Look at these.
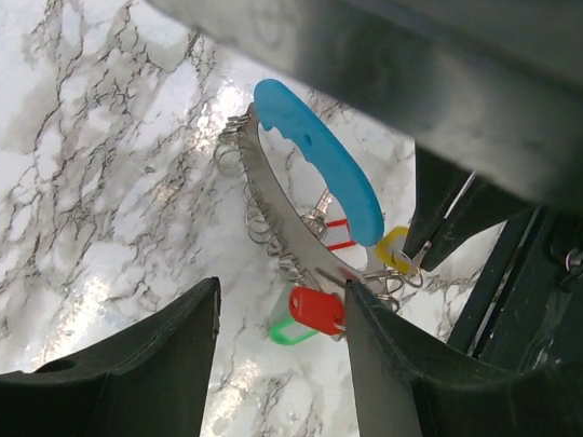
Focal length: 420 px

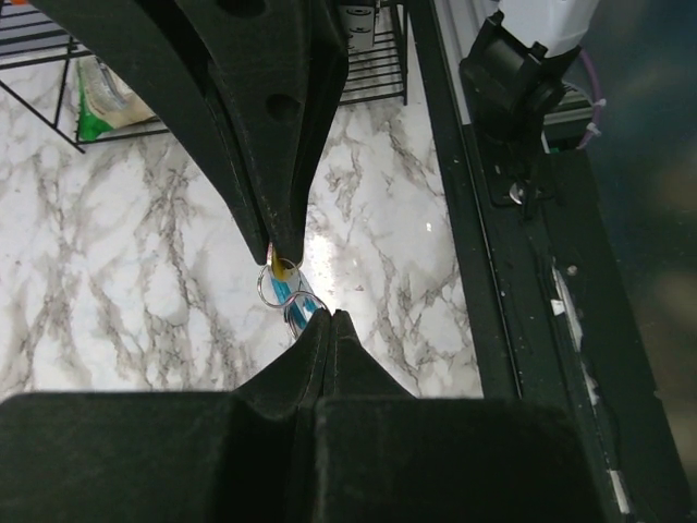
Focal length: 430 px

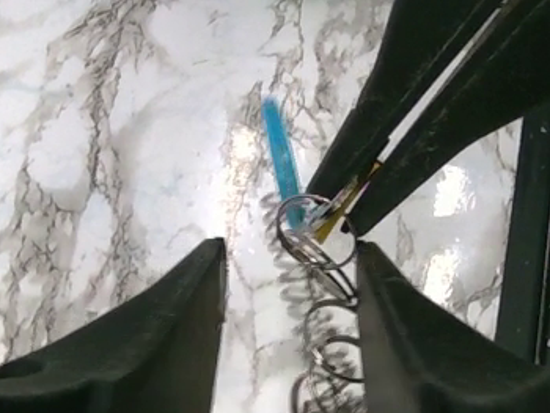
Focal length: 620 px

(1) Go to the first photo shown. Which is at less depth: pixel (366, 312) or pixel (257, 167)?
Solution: Pixel (366, 312)
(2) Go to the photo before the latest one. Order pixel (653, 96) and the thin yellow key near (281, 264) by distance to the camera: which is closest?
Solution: The thin yellow key near (281, 264)
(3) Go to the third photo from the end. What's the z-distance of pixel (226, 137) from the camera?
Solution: 31.7 cm
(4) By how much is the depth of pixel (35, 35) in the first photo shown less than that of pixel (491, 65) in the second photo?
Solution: 9.4 cm
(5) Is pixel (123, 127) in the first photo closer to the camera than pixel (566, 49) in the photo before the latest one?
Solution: Yep
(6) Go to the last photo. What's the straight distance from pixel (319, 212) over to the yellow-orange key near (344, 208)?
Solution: 0.6 cm
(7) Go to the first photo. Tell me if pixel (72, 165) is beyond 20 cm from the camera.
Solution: Yep
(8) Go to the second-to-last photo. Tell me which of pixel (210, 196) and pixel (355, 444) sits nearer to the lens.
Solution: Pixel (355, 444)
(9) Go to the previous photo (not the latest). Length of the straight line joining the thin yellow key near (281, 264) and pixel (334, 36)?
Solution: 7.9 cm
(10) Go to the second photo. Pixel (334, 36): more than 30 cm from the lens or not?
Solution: Nope
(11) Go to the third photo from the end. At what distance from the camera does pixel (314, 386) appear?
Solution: 31.5 cm
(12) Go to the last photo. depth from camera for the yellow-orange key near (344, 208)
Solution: 12.6 cm
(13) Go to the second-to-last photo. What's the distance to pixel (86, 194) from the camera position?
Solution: 53.8 cm
